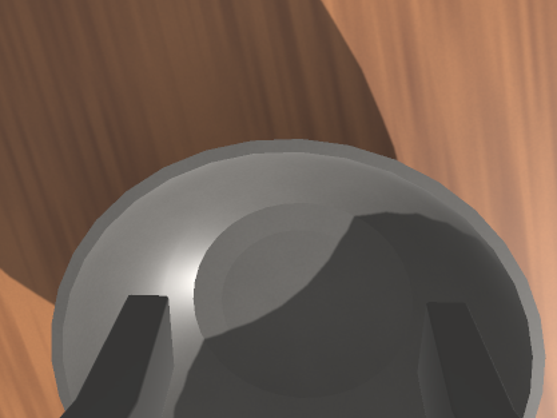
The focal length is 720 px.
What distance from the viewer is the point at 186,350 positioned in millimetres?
221

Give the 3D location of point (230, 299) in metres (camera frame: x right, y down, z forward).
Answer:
(-0.015, 0.027, 0.218)

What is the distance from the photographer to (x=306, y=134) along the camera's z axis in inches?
7.94

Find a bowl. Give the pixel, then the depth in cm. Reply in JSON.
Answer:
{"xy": [295, 333], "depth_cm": 22.0}

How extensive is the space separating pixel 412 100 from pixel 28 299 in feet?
0.44

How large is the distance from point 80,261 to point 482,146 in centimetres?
11.1

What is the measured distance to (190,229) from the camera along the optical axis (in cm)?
20.4

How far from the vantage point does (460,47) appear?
0.19m

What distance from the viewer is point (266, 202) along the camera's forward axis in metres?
0.20

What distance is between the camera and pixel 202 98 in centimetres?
20.1

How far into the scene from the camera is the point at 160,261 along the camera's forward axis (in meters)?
0.20

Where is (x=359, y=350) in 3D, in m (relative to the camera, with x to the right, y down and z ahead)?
(0.025, 0.043, 0.221)

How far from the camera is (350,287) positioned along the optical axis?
0.699 feet
